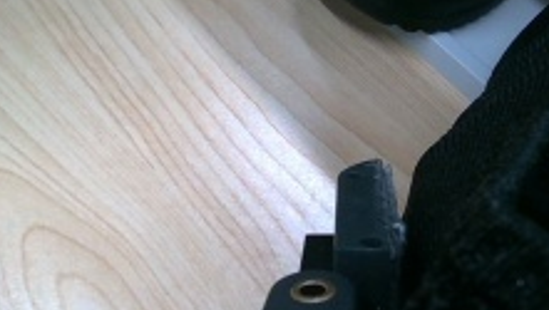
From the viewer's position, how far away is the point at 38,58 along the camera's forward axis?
0.772 ft

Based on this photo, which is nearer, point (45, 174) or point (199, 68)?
point (45, 174)

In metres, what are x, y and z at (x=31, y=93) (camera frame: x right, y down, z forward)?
(-0.091, -0.023, 0.225)

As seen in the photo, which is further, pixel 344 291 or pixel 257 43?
pixel 257 43

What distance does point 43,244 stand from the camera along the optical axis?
0.19m

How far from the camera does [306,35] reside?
0.24m

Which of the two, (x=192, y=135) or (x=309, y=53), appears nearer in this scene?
(x=192, y=135)

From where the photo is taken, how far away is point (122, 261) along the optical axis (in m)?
0.19

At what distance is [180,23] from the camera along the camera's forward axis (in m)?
0.25

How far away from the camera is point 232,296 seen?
178 millimetres

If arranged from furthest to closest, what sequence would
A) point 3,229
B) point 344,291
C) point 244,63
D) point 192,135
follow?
point 244,63
point 192,135
point 3,229
point 344,291

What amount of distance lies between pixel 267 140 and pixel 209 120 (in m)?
0.02

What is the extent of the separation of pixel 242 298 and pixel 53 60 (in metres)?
0.13

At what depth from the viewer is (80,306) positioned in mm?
178

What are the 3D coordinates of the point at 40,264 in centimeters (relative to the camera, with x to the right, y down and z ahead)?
(-7.4, 3.6, 18.6)

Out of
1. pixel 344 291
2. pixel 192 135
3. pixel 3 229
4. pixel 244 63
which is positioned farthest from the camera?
pixel 244 63

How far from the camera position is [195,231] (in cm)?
19.2

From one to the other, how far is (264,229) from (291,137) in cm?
4.1

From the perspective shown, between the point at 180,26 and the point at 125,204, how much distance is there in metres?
0.09

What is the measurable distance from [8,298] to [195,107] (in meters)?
0.09

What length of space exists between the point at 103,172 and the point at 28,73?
0.188 feet

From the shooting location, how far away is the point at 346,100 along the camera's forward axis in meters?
0.22

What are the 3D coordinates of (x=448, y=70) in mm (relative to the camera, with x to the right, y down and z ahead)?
(76, -37, 228)
